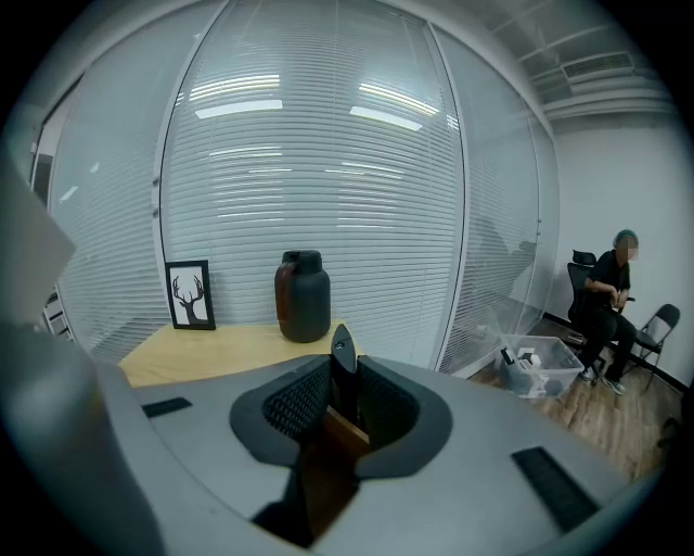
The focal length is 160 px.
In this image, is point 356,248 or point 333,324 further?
point 356,248

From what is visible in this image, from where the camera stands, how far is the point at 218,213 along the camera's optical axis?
15.05 inches

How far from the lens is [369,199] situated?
0.49 meters

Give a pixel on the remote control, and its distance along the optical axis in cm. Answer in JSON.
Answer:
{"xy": [341, 358], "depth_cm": 9.7}

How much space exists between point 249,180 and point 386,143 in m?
0.45

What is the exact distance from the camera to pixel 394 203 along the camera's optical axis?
51.0 cm

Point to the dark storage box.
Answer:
(337, 432)

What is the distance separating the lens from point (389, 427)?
0.216 ft

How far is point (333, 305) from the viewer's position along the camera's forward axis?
540 mm

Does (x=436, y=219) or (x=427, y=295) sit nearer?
(x=436, y=219)

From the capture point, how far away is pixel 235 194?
0.39m

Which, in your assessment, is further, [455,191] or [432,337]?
[432,337]

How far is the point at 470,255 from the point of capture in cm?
64.9

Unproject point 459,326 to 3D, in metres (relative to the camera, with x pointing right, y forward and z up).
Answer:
(0.601, 0.755, -0.263)

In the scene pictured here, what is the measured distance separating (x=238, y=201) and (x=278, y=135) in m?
0.23

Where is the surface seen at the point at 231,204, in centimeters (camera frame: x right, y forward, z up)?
(-33.1, 38.8, 20.8)

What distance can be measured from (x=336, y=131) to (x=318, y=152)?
9.5 centimetres

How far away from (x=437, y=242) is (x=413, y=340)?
1.452 ft

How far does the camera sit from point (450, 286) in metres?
0.66
